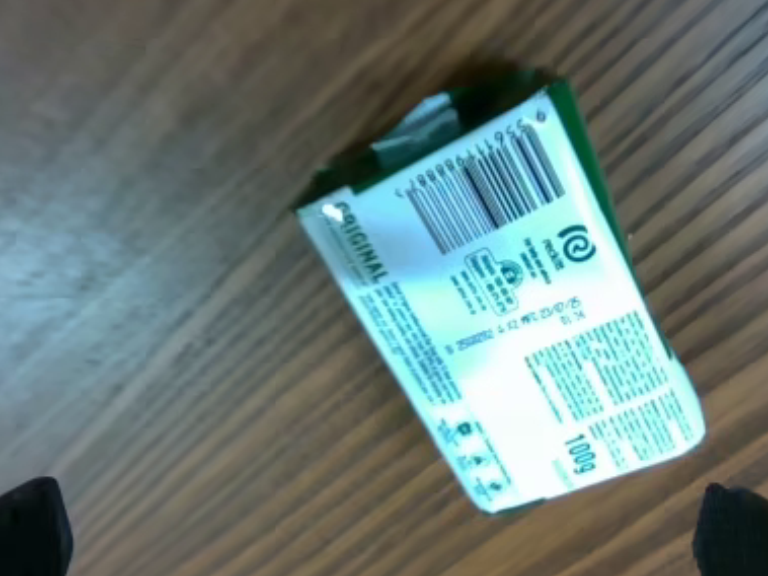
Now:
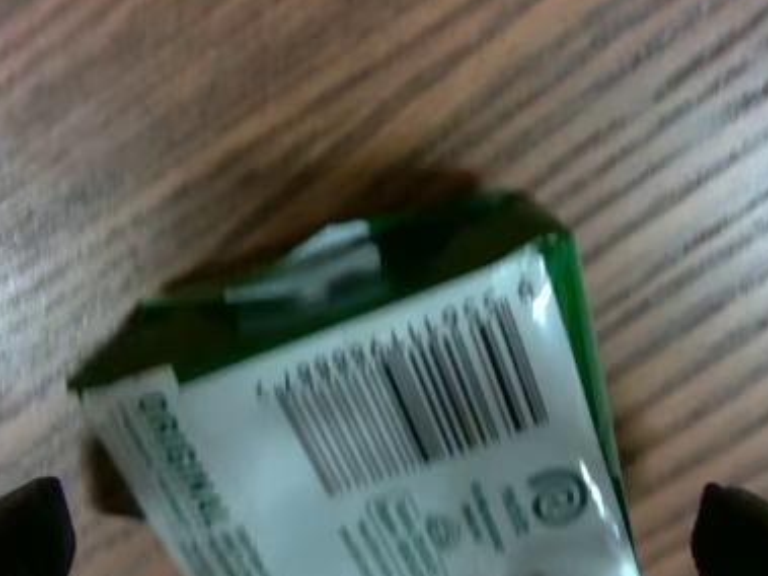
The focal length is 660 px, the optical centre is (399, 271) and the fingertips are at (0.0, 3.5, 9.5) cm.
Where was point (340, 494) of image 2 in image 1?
[449, 252]
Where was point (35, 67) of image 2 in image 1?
[242, 37]
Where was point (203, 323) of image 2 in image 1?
[359, 165]
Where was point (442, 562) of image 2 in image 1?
[514, 295]
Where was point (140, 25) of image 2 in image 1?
[299, 2]
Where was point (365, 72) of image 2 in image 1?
[437, 6]
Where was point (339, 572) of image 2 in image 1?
[454, 307]
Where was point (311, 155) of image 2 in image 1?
[410, 64]
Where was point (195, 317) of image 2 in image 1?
[354, 164]
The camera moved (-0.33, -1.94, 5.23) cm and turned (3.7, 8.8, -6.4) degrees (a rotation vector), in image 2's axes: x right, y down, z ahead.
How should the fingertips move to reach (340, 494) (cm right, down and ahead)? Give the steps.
Same point in image 1: (449, 252)
Lens distortion: small
Corrected for the turn = (449, 252) rotated by (-3.7, -8.8, 6.4) degrees = (347, 295)
Disparity in y = 295 − 494 = -199 px
Pixels from centre = 295 − 271 = 24 px
Depth = (focal length × move down − pixels from centre × move ahead) / disparity = (660 × (-1.94) − 24 × 5.23) / (-199) = (-1280.4 − 125.52) / (-199) = -1405.92 / (-199) = 7.1 cm
Right of the camera = (x − centre x) × depth / focal length = (340 − 399) × 7.1 / 660 = -0.6 cm
Down from the camera = (y − centre y) × depth / focal length = (494 − 271) × 7.1 / 660 = 2.4 cm
Offset = (right, down, depth) − fingertips = (-0.6, 2.4, 7.1) − (0.0, 3.5, 9.5) = (-0.6, -1.1, -2.4) cm
Is that point where the fingertips would close? no
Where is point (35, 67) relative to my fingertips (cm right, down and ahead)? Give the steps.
Same point in image 1: (242, 37)
Lens distortion: small
Corrected for the turn = (242, 37) rotated by (-3.7, -8.8, 6.4) degrees = (161, 52)
Disparity in x = 161 − 35 = 126 px
Pixels from centre = 161 − 399 = -238 px
Depth = (focal length × move right − pixels from centre × move ahead) / disparity = (660 × (-0.33) − (-238) × 5.23) / 126 = (-217.8 − (-1244.74)) / 126 = 1026.94 / 126 = 8.2 cm
Right of the camera = (x − centre x) × depth / focal length = (35 − 399) × 8.2 / 660 = -4.5 cm
Down from the camera = (y − centre y) × depth / focal length = (67 − 271) × 8.2 / 660 = -2.5 cm
Offset = (right, down, depth) − fingertips = (-4.5, -2.5, 8.2) − (0.0, 3.5, 9.5) = (-4.5, -6.0, -1.3) cm
Is that point where the fingertips would close? no
